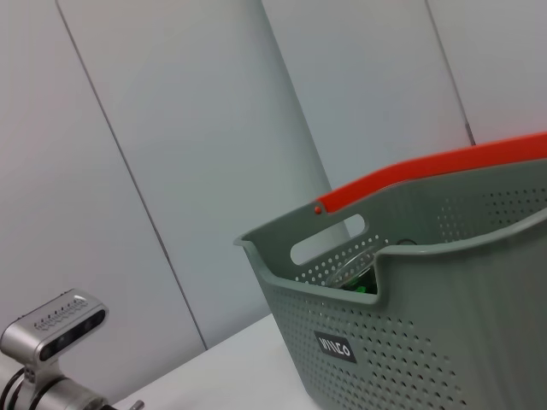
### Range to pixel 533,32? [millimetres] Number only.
462

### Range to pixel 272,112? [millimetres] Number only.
955

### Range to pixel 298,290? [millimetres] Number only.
426

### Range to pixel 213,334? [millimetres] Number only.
894

